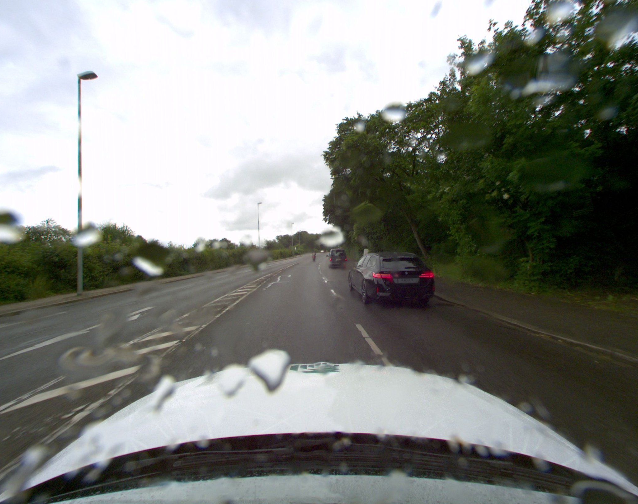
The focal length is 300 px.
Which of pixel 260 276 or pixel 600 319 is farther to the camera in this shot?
pixel 260 276

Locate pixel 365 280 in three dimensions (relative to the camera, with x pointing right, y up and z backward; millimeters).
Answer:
(1224, -766, -8118)

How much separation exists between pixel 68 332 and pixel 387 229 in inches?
808

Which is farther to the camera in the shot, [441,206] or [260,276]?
[260,276]

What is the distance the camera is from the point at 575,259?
9109 millimetres

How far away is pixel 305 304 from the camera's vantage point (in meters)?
8.77

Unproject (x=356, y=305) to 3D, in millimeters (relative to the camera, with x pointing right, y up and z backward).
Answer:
(976, -1376, -7907)

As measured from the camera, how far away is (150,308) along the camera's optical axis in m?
8.89

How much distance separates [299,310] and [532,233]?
305 inches

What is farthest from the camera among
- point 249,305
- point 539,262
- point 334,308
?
point 539,262

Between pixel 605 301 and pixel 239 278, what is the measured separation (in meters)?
15.9

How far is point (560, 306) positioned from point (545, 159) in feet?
14.6

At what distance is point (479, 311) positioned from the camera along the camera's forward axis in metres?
7.45

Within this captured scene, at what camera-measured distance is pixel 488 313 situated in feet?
23.6

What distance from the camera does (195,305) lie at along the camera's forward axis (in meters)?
8.77

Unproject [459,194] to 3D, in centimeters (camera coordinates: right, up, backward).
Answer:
(499, 201, -1087)

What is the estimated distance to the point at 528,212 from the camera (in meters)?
9.68

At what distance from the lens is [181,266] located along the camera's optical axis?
86.9 feet

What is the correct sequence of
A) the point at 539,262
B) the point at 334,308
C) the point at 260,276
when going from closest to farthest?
1. the point at 334,308
2. the point at 539,262
3. the point at 260,276

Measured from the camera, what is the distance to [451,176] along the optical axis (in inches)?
604

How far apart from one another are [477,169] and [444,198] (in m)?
1.59

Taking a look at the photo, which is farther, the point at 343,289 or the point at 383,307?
the point at 343,289

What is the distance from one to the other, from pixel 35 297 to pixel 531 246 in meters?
19.4
